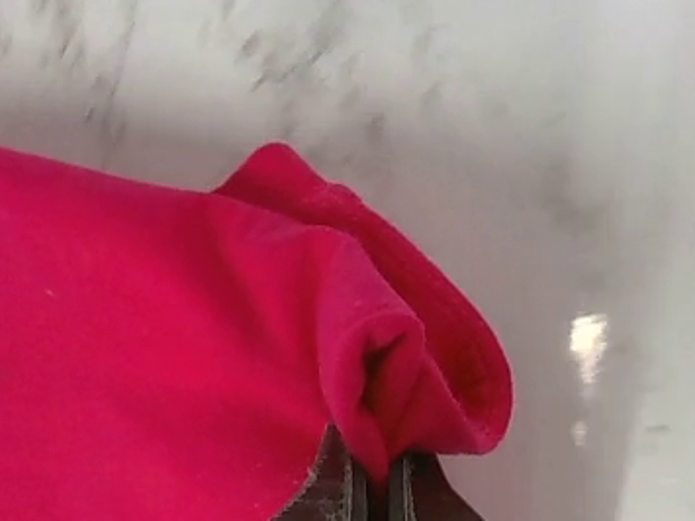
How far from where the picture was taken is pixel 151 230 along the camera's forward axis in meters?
0.199

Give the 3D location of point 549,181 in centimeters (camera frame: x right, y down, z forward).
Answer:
(5.5, -2.1, 20.7)

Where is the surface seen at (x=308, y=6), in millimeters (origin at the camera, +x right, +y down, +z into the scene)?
(-10, -68, 215)

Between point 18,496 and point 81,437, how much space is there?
3.1 cm

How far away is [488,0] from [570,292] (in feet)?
0.265

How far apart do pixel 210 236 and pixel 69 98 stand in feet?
0.235

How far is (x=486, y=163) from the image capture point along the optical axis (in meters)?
0.210

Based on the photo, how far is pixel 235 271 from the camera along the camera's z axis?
0.634 feet

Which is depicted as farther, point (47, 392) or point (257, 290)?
point (47, 392)

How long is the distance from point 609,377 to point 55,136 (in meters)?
0.176

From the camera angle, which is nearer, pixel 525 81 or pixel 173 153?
pixel 525 81

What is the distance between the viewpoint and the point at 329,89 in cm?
21.7

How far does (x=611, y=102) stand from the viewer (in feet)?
0.663

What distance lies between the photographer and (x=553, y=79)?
20.4 cm

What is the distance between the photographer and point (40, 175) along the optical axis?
0.685 feet

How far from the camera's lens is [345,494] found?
102 millimetres

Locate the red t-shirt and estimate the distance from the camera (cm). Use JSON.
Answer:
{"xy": [63, 353], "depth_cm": 21.9}
